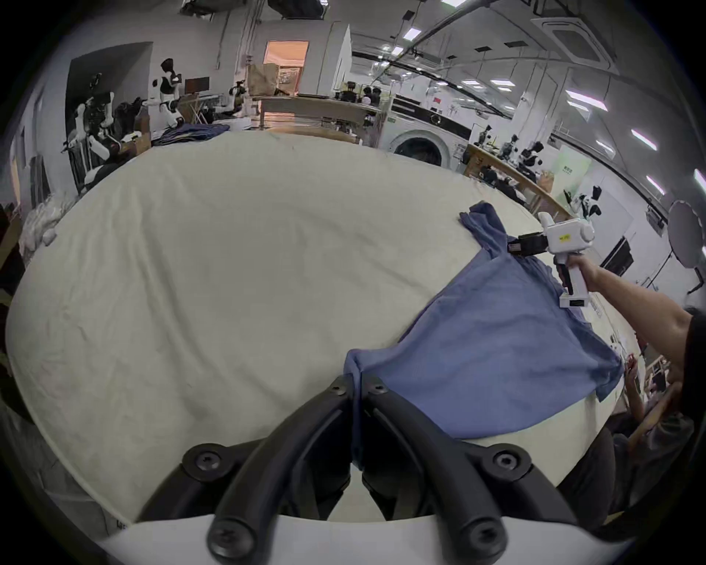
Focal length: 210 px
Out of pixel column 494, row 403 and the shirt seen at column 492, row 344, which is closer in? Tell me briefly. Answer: It's pixel column 494, row 403.
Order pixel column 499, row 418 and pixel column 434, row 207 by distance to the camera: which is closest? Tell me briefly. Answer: Pretty sure it's pixel column 499, row 418.
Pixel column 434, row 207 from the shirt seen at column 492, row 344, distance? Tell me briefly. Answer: It's about 34.8 cm.
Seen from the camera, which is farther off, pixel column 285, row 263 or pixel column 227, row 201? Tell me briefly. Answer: The farther one is pixel column 227, row 201.
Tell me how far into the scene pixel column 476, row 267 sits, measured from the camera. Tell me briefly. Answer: Close to 30.5 cm.
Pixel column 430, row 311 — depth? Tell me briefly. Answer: Around 21.1 cm.
